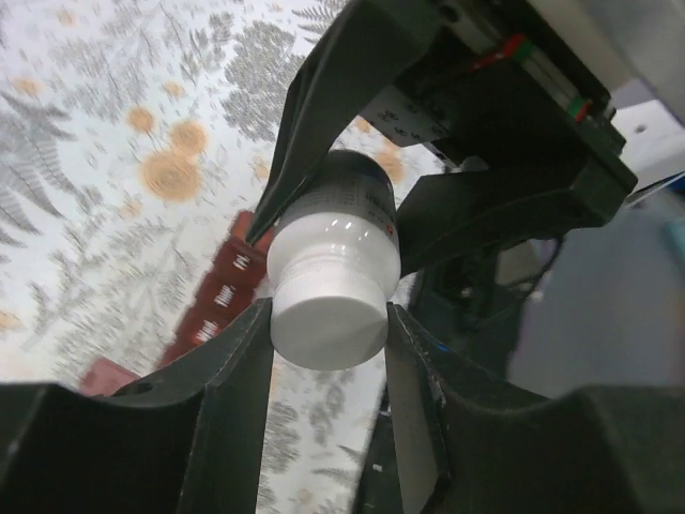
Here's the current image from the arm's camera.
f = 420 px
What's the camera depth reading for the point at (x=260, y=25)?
43.8 cm

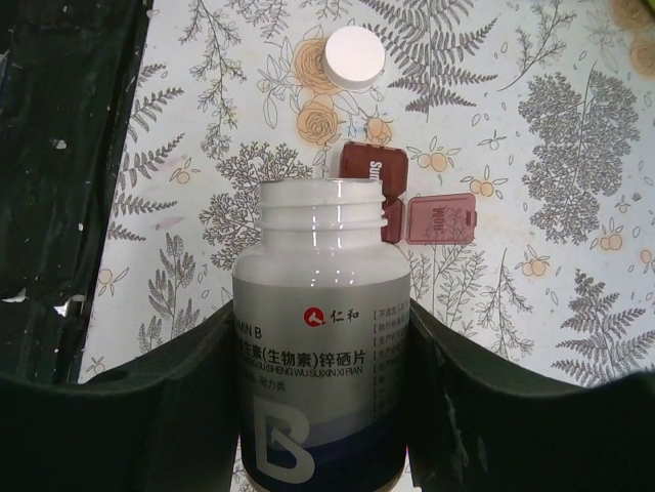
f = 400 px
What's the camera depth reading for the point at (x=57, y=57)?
24.6 cm

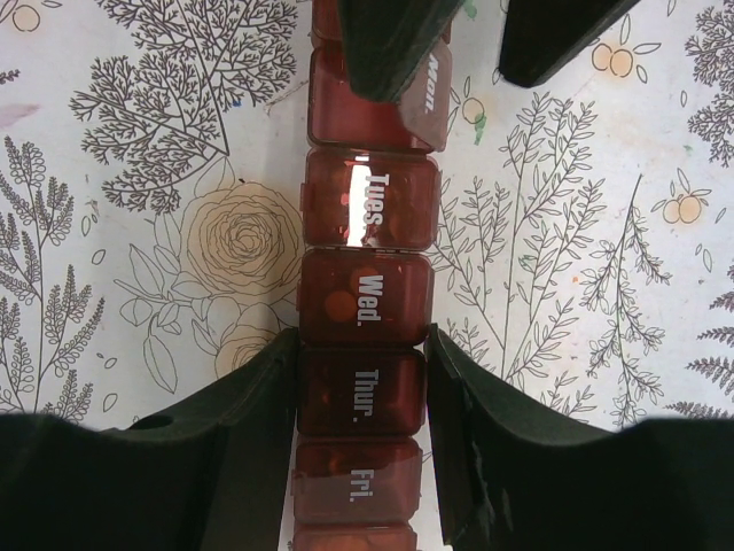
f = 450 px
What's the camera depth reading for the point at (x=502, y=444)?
6.3 cm

